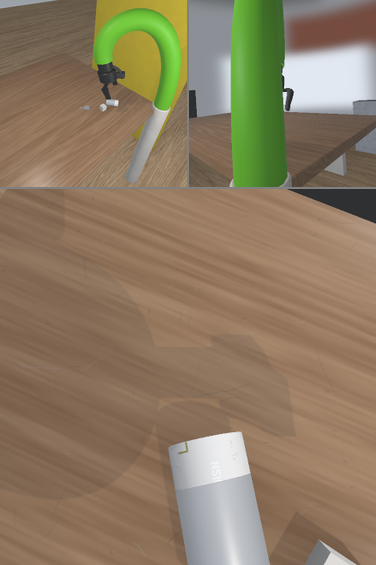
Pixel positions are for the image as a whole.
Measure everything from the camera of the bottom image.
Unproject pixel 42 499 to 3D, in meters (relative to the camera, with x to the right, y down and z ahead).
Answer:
(-0.067, 0.058, 0.185)

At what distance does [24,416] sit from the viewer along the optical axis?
19.6 centimetres

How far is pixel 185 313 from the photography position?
196 mm

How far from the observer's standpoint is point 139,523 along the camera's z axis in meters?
0.18

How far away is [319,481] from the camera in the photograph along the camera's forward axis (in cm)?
16.7

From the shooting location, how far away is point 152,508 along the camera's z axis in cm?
17.6

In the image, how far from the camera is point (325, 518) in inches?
6.41

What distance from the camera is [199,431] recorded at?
0.18 metres

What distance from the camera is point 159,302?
20.0 centimetres

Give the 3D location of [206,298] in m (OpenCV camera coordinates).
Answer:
(0.010, -0.042, 0.196)

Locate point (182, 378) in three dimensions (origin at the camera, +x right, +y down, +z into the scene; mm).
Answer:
(-2, 0, 188)

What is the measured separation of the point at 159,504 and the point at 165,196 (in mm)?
167

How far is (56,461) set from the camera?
188 millimetres
